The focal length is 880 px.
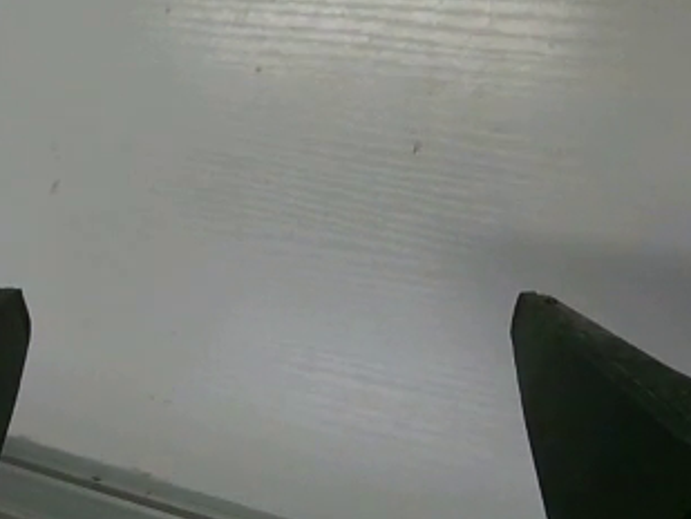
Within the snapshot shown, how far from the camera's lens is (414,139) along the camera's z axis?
0.269m

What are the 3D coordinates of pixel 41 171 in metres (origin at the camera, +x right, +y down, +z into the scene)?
(-0.117, -0.034, 0.331)

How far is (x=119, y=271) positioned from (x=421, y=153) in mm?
127

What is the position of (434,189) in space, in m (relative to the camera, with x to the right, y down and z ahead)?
(0.027, -0.022, 0.270)

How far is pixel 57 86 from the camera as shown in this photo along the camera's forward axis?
1.050ft

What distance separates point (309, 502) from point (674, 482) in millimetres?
236

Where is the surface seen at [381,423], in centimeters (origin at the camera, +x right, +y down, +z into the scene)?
(1.1, 5.3, 29.3)

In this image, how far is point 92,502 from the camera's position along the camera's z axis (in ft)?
1.188

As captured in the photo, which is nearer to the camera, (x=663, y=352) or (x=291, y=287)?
(x=663, y=352)

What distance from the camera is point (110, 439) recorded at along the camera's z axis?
1.125 ft

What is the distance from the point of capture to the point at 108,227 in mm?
323

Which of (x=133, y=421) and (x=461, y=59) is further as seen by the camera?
(x=133, y=421)

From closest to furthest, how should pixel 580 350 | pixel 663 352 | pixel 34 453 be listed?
pixel 580 350 < pixel 663 352 < pixel 34 453

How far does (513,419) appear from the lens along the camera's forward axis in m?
0.274

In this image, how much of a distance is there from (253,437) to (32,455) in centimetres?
11.1

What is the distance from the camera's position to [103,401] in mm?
340

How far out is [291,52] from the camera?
0.279 meters

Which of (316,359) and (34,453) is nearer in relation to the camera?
(316,359)

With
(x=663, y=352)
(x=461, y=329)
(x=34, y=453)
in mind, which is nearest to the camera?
(x=663, y=352)

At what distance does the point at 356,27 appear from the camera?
26.9cm

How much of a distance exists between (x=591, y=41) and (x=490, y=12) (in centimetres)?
3.0

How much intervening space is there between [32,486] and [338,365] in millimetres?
165

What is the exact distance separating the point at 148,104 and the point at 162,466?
13.6cm
